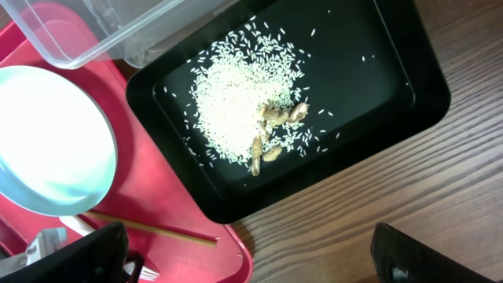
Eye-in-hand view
**Question:** Looking down from my wrist, is the wooden stick off to my left?
[A] No
[B] Yes
**Answer:** [B] Yes

**Question:** Am I to the right of the red tray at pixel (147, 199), meaning I should slide left?
[A] Yes
[B] No
**Answer:** [A] Yes

**Question:** How far must I push the gripper forward so the fingertips line up with the wooden stick?
[A] 0.117 m
[B] 0.191 m
[C] 0.509 m
[D] 0.312 m
**Answer:** [B] 0.191 m

**Question:** In a straight line, how far is the white fork from the fingertips?
[A] 0.955 m
[B] 0.348 m
[C] 1.582 m
[D] 0.577 m
**Answer:** [B] 0.348 m

**Question:** how far forward must the claw go to be level with the red tray
[A] 0.195 m
[B] 0.281 m
**Answer:** [A] 0.195 m

